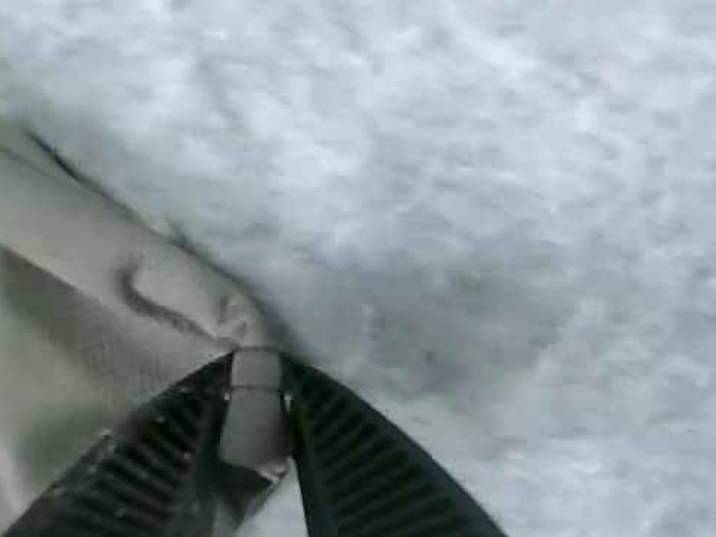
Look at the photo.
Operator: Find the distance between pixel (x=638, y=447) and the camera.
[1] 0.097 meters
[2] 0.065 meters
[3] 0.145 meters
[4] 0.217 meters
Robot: [3]
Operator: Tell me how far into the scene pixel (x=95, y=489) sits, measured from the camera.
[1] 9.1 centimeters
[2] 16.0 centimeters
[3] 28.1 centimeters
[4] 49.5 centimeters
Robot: [1]
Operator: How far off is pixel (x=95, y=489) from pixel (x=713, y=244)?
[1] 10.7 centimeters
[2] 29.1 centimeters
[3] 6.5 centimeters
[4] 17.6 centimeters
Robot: [1]
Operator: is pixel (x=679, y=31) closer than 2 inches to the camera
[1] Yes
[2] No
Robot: [2]
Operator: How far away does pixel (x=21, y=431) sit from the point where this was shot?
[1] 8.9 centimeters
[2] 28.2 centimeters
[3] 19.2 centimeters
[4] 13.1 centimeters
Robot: [4]
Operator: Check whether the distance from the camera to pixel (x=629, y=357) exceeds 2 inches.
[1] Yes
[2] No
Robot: [1]
